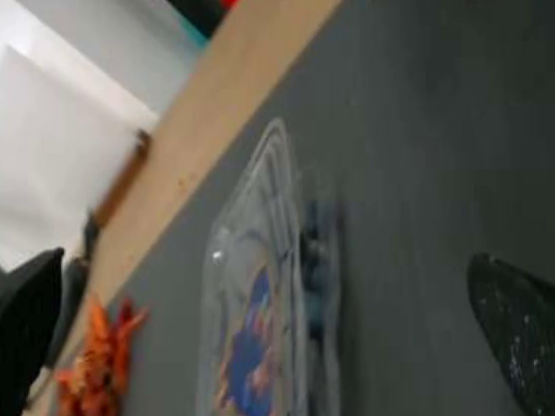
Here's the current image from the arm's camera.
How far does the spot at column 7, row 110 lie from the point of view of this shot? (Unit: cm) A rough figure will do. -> The spot at column 7, row 110 is at a depth of 70 centimetres.
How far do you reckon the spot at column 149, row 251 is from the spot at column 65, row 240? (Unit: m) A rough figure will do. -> Measured point to point, the spot at column 149, row 251 and the spot at column 65, row 240 are 0.43 metres apart.
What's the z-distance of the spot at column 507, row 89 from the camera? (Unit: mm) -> The z-distance from the camera to the spot at column 507, row 89 is 242 millimetres.
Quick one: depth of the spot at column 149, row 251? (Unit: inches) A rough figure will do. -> From the viewpoint of this photo, the spot at column 149, row 251 is 23 inches away.
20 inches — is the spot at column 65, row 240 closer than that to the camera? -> No
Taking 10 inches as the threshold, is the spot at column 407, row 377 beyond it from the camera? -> No
